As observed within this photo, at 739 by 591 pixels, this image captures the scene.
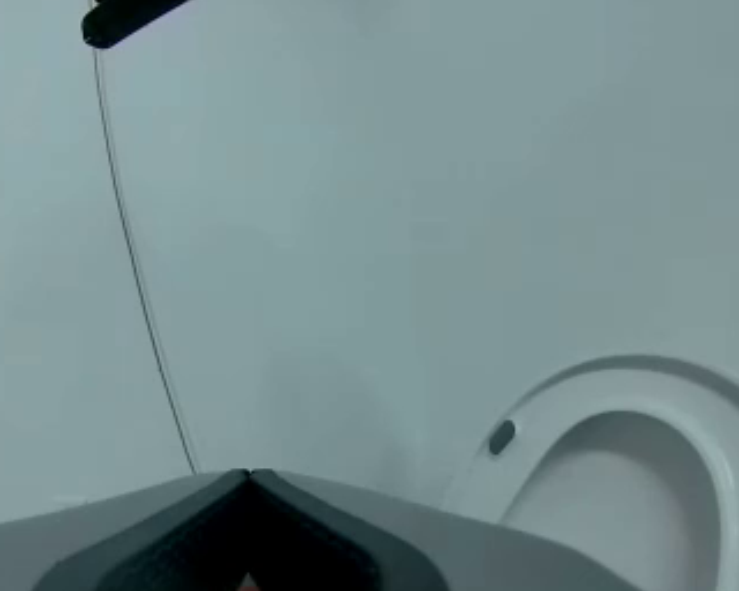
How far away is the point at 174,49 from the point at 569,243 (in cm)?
95.2

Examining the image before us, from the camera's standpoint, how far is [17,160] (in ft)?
1.63

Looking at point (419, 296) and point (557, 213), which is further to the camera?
point (419, 296)

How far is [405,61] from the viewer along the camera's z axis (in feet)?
2.94

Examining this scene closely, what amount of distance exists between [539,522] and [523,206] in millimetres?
542

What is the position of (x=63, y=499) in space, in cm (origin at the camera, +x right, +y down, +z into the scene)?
(-67.0, 49.6, 53.0)

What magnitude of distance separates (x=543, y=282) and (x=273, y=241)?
552 mm

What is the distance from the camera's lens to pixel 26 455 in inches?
19.55

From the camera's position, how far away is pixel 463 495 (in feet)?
1.17

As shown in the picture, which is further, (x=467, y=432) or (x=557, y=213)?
(x=467, y=432)

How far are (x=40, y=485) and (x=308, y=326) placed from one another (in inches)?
29.83

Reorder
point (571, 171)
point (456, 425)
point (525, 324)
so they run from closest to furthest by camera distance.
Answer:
1. point (571, 171)
2. point (525, 324)
3. point (456, 425)

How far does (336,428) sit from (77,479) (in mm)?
632

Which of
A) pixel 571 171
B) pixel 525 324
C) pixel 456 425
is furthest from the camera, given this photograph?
pixel 456 425

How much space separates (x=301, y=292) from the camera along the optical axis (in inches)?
30.92

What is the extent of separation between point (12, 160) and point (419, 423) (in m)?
1.21

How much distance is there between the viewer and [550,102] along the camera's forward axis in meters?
0.58

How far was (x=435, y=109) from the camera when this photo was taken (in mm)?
833

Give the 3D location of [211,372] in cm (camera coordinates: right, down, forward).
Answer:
(-33.8, 17.3, 69.5)

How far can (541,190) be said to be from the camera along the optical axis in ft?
2.06

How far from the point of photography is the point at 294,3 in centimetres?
79.8

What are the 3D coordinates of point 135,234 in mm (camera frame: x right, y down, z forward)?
(-494, -137, 626)

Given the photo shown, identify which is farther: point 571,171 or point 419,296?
point 419,296
